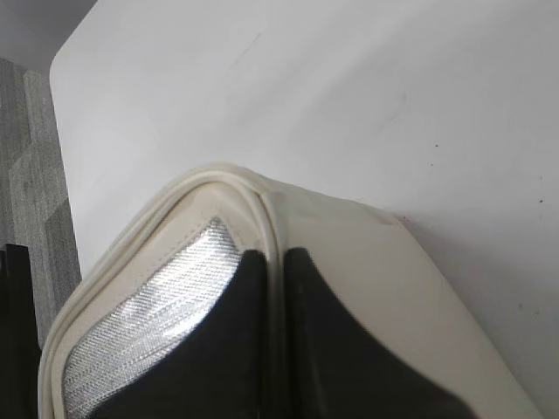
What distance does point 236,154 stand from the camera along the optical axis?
12.72 inches

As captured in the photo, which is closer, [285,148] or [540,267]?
[540,267]

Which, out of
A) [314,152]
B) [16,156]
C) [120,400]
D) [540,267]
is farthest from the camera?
[16,156]

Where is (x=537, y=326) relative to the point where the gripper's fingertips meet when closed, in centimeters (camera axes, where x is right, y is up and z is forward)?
(11.2, -3.2, 6.5)

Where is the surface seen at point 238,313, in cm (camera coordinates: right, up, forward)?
(-0.8, -2.4, 8.4)

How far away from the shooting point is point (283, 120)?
0.306 metres

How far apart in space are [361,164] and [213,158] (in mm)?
128

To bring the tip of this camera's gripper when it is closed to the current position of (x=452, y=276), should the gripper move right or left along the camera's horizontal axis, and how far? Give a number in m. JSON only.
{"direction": "right", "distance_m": 0.086}

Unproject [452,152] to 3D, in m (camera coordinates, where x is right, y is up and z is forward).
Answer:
(0.091, 0.022, 0.229)

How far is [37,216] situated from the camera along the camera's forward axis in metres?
1.673

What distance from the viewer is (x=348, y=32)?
294 millimetres

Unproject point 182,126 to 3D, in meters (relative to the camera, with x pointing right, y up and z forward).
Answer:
(-0.086, 0.058, 0.371)

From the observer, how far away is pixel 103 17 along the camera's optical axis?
521mm

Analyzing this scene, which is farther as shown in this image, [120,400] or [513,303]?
[513,303]

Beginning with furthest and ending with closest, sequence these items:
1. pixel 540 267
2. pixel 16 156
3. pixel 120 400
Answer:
1. pixel 16 156
2. pixel 540 267
3. pixel 120 400

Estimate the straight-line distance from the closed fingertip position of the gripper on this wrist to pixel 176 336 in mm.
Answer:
54

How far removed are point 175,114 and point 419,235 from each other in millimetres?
246

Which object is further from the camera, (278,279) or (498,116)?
(498,116)

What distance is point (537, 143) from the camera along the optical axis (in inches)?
8.14

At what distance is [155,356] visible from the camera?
0.157 m

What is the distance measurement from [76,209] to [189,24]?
0.695ft

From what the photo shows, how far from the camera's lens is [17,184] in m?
1.852

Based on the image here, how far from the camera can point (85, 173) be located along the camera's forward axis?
17.31 inches

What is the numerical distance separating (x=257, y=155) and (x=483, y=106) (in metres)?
0.151

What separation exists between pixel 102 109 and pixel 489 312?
16.22 inches

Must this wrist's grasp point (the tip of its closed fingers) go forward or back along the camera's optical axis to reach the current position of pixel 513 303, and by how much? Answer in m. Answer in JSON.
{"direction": "forward", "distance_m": 0.073}
